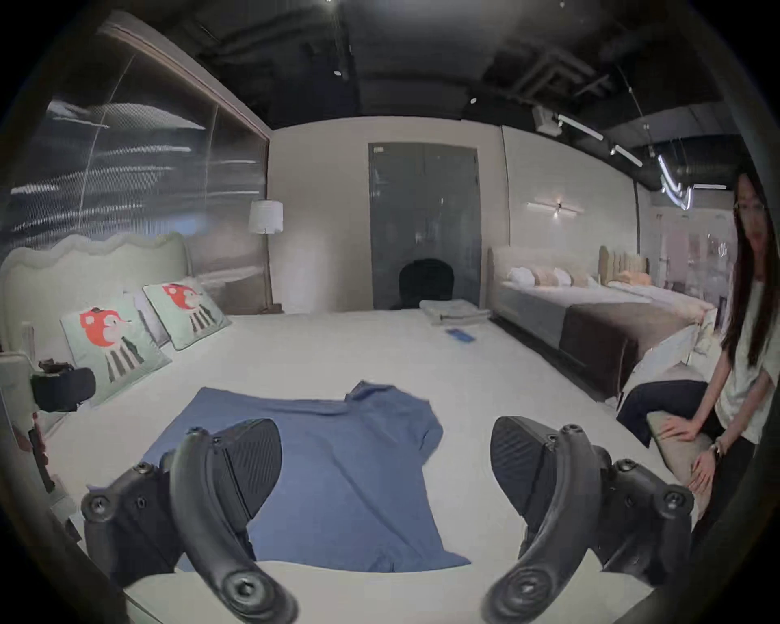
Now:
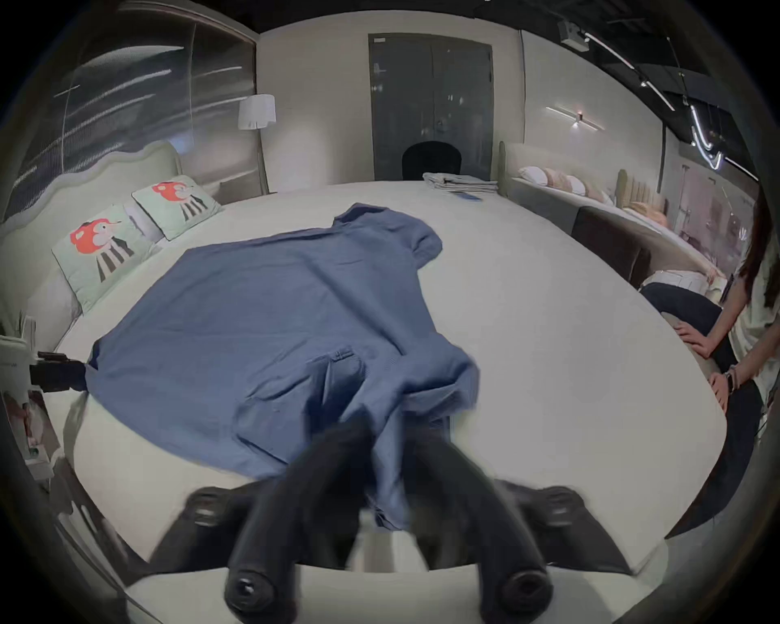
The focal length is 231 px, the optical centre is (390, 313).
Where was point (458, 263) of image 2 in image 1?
[456, 451]
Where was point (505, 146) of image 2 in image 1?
[493, 251]
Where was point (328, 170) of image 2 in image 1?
[329, 279]
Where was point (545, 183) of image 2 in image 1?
[532, 283]
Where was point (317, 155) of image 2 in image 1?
[319, 264]
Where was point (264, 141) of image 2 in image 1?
[270, 243]
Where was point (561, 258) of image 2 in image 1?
[547, 415]
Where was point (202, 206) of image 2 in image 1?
[210, 319]
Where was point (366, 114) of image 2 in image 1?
[365, 226]
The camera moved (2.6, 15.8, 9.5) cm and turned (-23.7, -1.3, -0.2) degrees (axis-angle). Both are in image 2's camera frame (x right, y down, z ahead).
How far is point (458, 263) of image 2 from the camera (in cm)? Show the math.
In image 1: (456, 451)
Lens distortion: too large to triangulate
Estimated depth ≈ 32.9 cm
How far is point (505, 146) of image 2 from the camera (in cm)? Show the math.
In image 1: (493, 251)
Lens distortion: too large to triangulate
Estimated depth ≈ 200.1 cm
